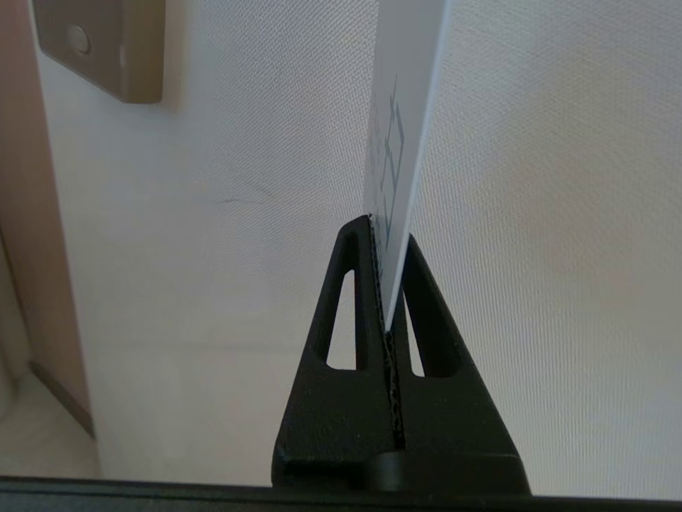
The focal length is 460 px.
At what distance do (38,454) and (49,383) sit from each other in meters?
0.135

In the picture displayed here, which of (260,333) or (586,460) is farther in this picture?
(260,333)

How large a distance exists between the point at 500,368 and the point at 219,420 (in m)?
0.257

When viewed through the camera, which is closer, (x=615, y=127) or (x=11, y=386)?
(x=615, y=127)

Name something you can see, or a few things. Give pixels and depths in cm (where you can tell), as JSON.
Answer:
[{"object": "lock plate", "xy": [107, 43], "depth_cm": 19.8}, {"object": "sign", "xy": [403, 142]}]

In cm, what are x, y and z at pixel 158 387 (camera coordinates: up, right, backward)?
(-11.7, -16.4, -40.2)

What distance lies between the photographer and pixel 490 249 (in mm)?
161

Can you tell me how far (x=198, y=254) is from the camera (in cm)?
26.6

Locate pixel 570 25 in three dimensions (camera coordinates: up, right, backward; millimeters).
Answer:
(59, 59, -118)

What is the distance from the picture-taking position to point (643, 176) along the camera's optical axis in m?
0.125

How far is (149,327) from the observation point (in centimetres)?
35.2

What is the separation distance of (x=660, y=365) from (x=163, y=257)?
0.261m

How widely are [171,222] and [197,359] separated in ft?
0.383

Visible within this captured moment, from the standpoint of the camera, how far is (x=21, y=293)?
75.6 cm

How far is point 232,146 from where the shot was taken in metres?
0.208

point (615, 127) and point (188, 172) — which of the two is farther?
point (188, 172)

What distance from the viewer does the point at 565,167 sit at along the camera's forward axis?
5.33 inches

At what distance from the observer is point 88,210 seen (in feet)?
1.045
